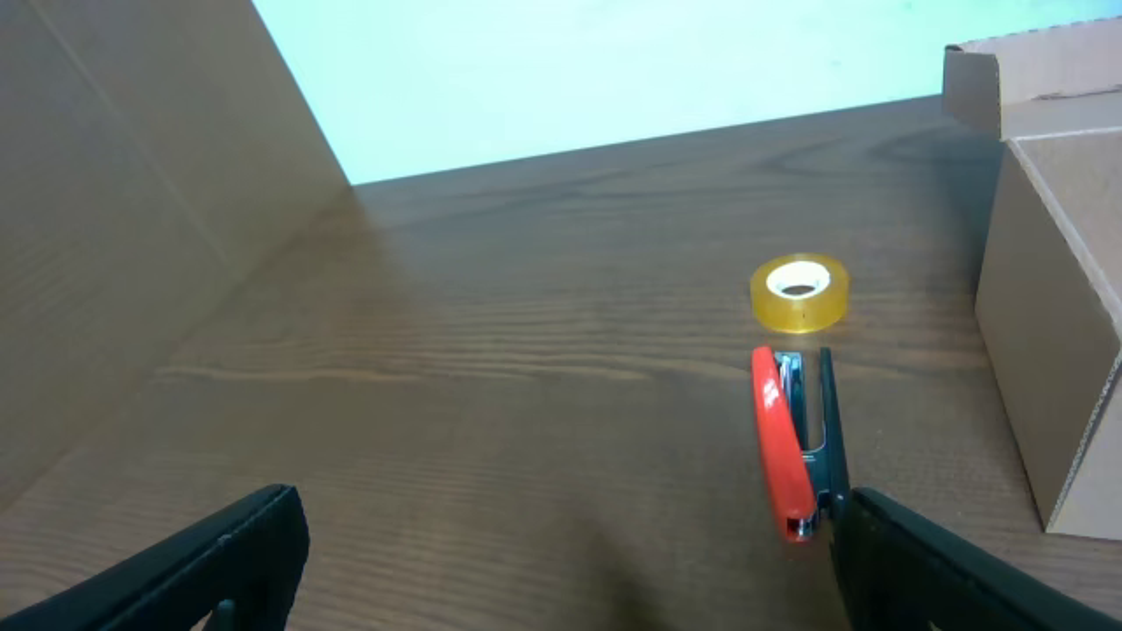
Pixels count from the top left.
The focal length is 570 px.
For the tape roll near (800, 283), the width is 0.05 metres.
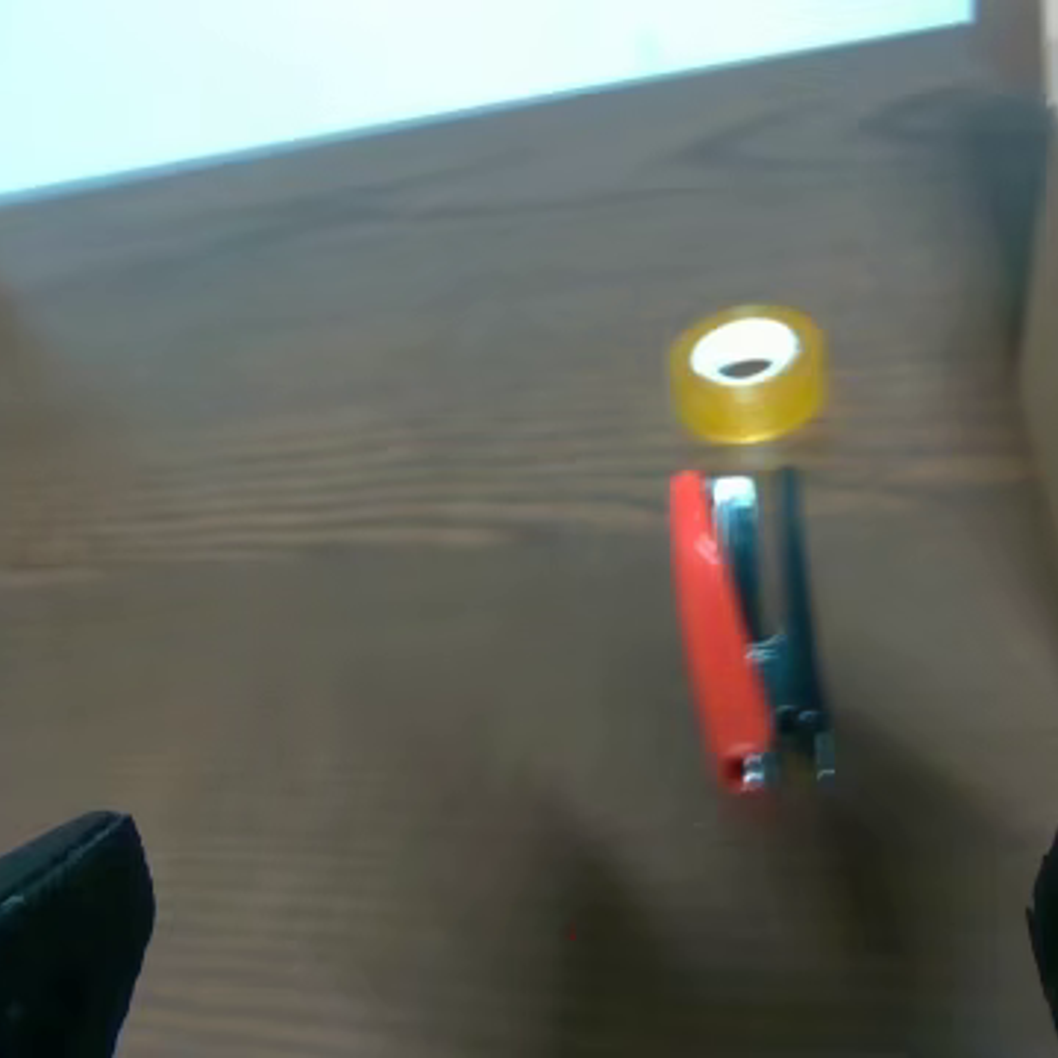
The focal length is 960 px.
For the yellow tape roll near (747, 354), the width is 0.05 metres.
